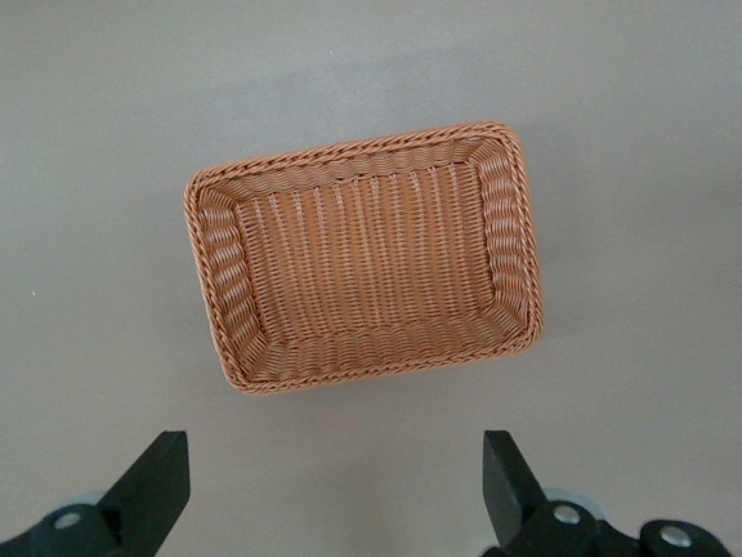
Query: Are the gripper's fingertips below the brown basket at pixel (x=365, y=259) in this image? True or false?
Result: True
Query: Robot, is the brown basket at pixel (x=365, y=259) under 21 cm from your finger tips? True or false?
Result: False
